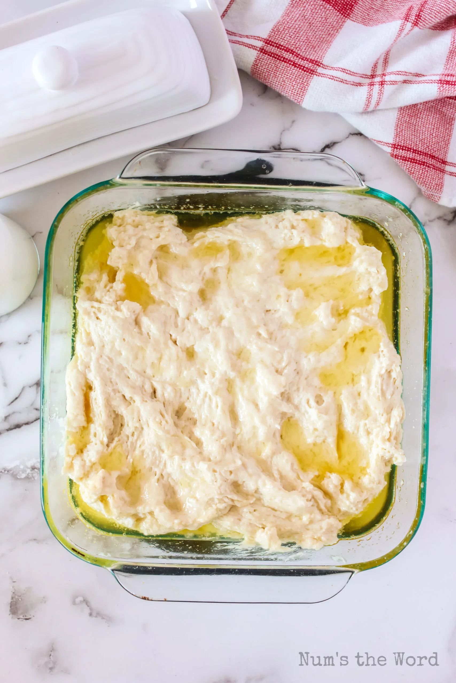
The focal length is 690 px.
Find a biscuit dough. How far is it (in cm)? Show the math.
Pixel: (234, 378)
Opposite edges: (70, 367), (400, 389)
Apparent span = sqrt((400 - 70)^2 + (389 - 367)^2) = 331 px
Physical span: about 19.0 cm
Depth = focal length * physical span / apparent span = 690 * 19.0 / 331 = 39.6 cm
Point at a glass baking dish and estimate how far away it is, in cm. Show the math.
Pixel: (413, 345)
Opposite edges: (236, 598), (242, 151)
Apparent span = sqrt((242 - 236)^2 + (598 - 151)^2) = 447 px
Physical span: about 26.2 cm
Depth = focal length * physical span / apparent span = 690 * 26.2 / 447 = 40.4 cm
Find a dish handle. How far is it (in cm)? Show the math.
Pixel: (241, 169)
Opposite edges: (126, 165), (360, 177)
Apparent span = sqrt((360 - 126)^2 + (177 - 165)^2) = 234 px
Physical span: about 13.8 cm
Depth = focal length * physical span / apparent span = 690 * 13.8 / 234 = 40.7 cm
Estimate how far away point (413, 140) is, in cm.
42.2
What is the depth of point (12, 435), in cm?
43.6
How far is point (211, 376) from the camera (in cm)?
39.9
